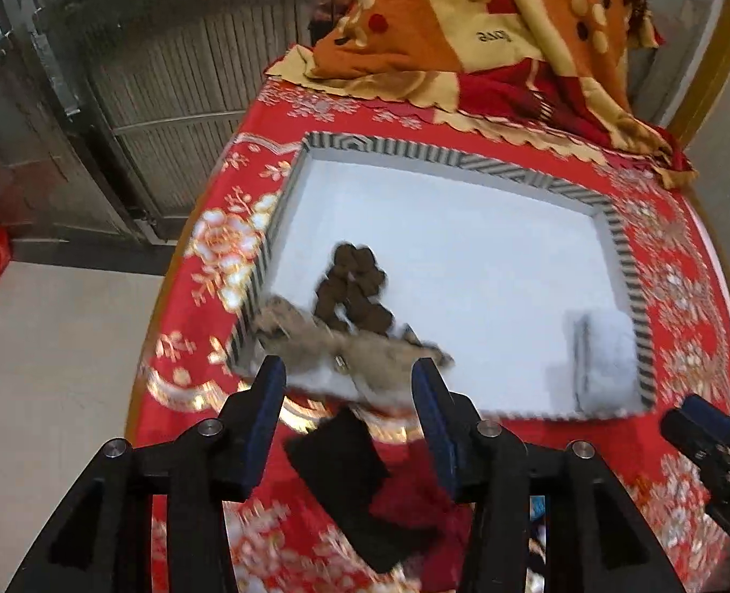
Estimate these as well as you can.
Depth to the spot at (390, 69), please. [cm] 37.2 cm
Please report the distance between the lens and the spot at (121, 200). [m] 0.959 m
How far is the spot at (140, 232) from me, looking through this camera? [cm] 112.2 cm
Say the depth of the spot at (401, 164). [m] 0.304 m
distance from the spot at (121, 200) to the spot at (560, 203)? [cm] 132.3 cm
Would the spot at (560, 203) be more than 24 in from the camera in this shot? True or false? false
